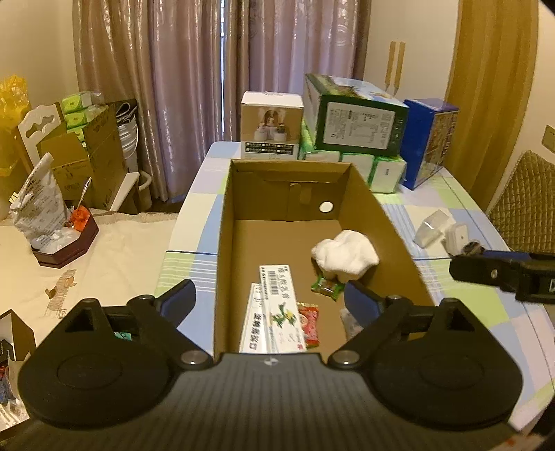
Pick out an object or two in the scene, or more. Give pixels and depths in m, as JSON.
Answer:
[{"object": "cardboard box", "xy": [386, 223], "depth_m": 0.321}]

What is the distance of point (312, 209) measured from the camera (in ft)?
1.61

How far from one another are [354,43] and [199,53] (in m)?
0.89

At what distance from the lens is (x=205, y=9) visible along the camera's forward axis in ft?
3.42

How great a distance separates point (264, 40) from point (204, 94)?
0.48 m

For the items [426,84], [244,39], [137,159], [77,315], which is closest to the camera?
[77,315]

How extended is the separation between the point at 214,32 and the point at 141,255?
1.21m

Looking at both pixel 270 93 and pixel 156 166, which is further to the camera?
pixel 156 166

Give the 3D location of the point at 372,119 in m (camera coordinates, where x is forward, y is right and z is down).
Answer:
(0.491, 0.215, -0.213)

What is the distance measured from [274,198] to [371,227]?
185 millimetres

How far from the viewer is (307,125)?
629mm

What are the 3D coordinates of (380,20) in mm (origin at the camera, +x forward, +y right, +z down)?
(952, 568, -1031)

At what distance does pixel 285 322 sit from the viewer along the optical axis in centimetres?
27.7

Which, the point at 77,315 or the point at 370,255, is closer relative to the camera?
the point at 77,315

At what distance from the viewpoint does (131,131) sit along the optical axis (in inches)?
49.82

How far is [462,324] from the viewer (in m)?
0.07

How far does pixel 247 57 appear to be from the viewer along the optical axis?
4.096ft

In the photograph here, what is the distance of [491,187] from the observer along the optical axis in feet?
2.89
